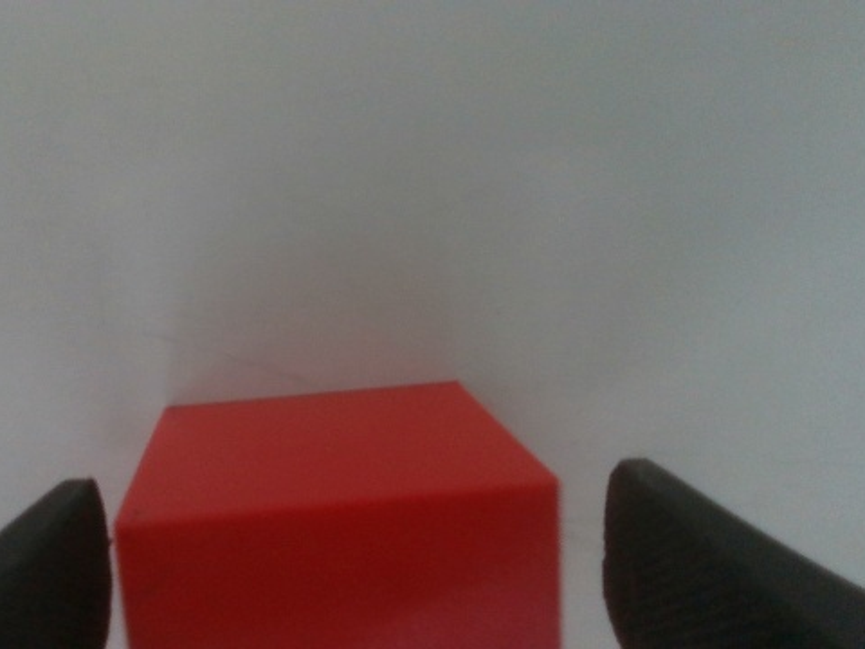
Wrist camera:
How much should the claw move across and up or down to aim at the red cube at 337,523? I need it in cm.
left 0.4 centimeters, up 1.4 centimeters
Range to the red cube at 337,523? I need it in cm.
~9.8 centimeters
